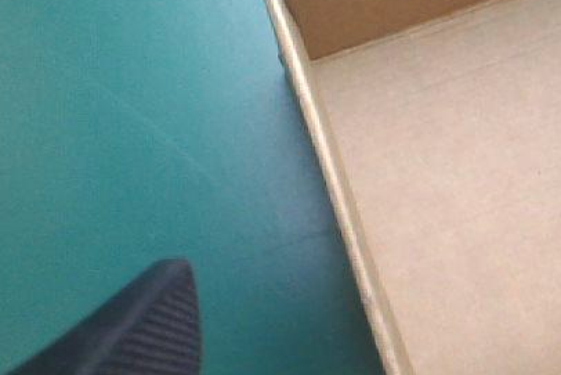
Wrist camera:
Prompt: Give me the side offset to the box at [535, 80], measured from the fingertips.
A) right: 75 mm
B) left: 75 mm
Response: A)

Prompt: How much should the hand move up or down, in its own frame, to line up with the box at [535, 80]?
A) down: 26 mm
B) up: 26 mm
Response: A)

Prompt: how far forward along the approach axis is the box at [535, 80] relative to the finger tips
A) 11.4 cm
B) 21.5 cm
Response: B)

